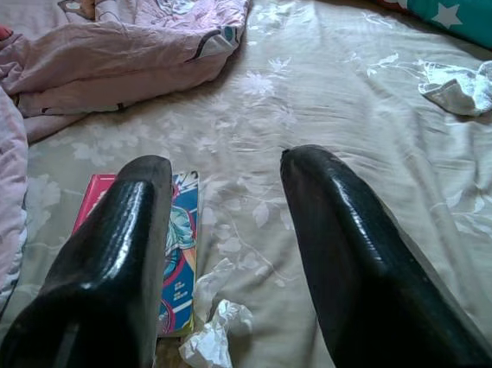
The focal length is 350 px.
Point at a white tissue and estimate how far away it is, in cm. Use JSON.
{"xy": [204, 350], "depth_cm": 26.6}
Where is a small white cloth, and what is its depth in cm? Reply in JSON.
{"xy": [465, 92], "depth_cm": 52.3}
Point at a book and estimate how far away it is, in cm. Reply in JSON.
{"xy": [179, 273], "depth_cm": 31.2}
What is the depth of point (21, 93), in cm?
45.1
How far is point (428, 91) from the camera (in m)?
0.552
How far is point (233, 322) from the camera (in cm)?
28.7
